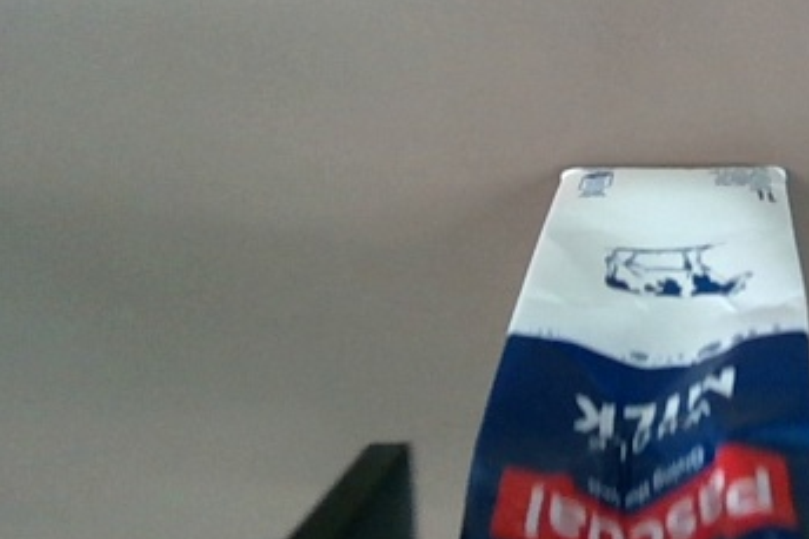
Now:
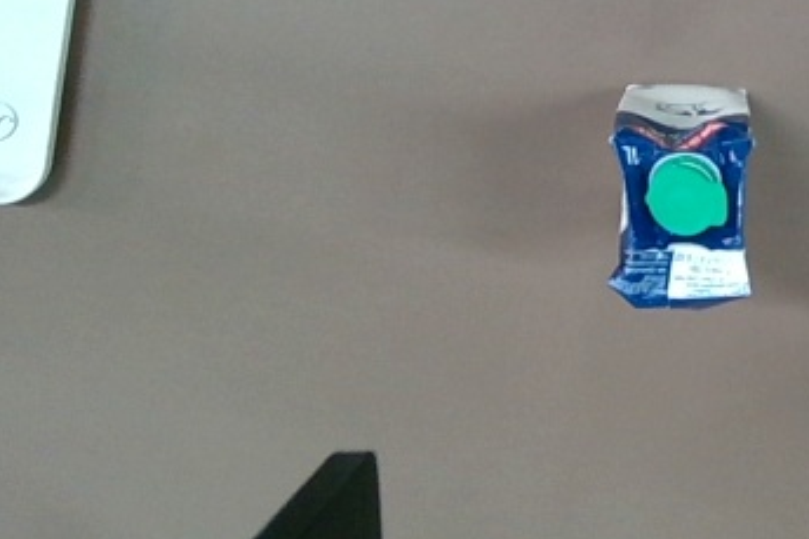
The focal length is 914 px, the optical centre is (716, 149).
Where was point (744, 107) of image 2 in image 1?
[792, 252]
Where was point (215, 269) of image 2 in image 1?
out of view
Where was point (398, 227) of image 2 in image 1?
[178, 430]
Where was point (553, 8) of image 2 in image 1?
[419, 37]
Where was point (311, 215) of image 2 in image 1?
[23, 415]
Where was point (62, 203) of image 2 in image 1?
out of view
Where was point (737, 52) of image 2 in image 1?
[766, 107]
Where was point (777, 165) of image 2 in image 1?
out of view
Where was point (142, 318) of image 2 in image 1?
out of view
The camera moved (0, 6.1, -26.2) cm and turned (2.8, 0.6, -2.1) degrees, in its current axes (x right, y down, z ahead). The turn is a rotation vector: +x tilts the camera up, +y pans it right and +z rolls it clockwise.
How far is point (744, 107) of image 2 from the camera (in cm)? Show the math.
Same point in image 1: (792, 252)
Lens distortion: small
Without the rotation = (792, 252) rotated by (-2.8, -0.6, 2.1) degrees = (778, 300)
Parallax in y = 300 − 107 = 193 px
Pixels from centre = 300 − 149 = 151 px
Depth = (focal length × move down − pixels from centre × move ahead) / parallax = (914 × 6.1 − 151 × (-26.2)) / 193 = (5575.4 − (-3956.2)) / 193 = 9531.6 / 193 = 49.4 cm
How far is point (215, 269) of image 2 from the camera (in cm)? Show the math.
Same point in image 1: out of view, so can't triangulate
Depth ≈ 58.8 cm
